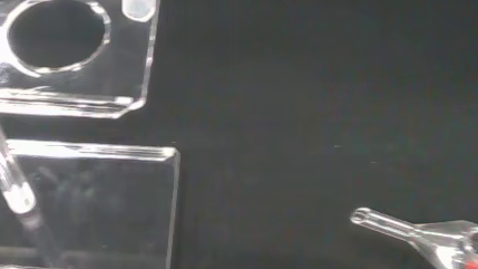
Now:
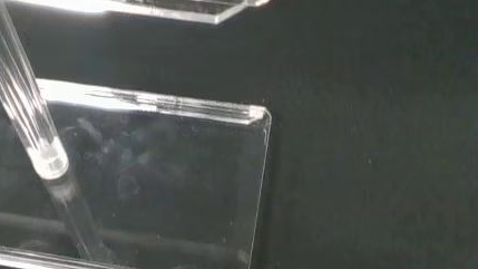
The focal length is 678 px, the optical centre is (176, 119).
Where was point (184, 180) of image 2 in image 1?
[119, 205]
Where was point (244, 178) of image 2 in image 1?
[162, 200]
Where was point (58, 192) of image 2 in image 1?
[28, 222]
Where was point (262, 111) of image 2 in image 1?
[172, 150]
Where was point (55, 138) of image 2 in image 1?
[24, 183]
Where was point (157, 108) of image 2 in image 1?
[97, 155]
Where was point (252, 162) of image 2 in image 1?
[167, 188]
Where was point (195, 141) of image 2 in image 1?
[126, 176]
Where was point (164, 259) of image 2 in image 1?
[108, 263]
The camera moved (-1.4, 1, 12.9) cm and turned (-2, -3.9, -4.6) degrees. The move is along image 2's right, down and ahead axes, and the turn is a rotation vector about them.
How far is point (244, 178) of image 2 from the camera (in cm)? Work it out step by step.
In image 1: (162, 200)
Lens distortion: small
With the camera's turn undone = (162, 200) rotated by (2, 3.9, 4.6) degrees = (203, 177)
Shift in x = 203 - 244 = -41 px
Pixels from centre = 203 - 176 = 27 px
Depth = (focal length * move right - pixels from centre * move ahead) / shift = (678 * (-1.4) - 27 * 12.9) / (-41) = (-949.2 - 348.3) / (-41) = -1297.5 / (-41) = 31.6 cm
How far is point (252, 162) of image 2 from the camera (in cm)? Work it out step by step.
In image 1: (167, 188)
Lens distortion: small
With the camera's turn undone = (167, 188) rotated by (2, 3.9, 4.6) degrees = (209, 165)
Shift in x = 209 - 252 = -43 px
Pixels from centre = 209 - 176 = 33 px
Depth = (focal length * move right - pixels from centre * move ahead) / shift = (678 * (-1.4) - 33 * 12.9) / (-43) = (-949.2 - 425.7) / (-43) = -1374.9 / (-43) = 32.0 cm
